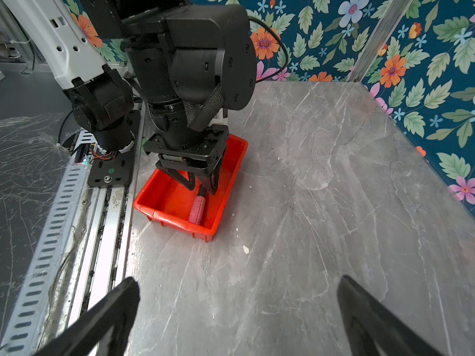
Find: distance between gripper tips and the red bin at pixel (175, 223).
Approximately 8.7 inches.
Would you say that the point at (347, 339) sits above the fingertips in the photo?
No.
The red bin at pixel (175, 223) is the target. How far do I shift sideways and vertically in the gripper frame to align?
3.2 inches left; 4.2 inches down.
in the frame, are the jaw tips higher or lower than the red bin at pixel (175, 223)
Lower.
